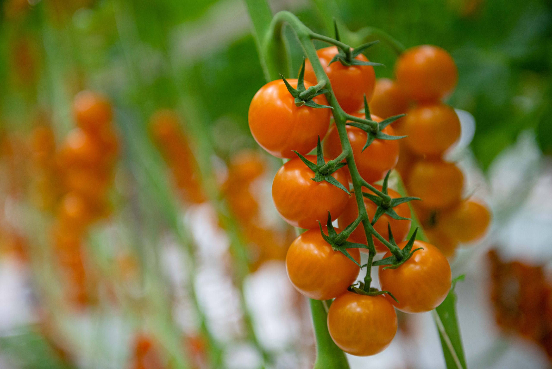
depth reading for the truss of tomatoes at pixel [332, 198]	19 centimetres
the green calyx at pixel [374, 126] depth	19 centimetres
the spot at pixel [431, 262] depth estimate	20 centimetres
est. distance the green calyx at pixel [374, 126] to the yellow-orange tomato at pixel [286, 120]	3 centimetres
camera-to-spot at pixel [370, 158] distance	21 centimetres
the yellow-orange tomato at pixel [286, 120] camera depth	19 centimetres
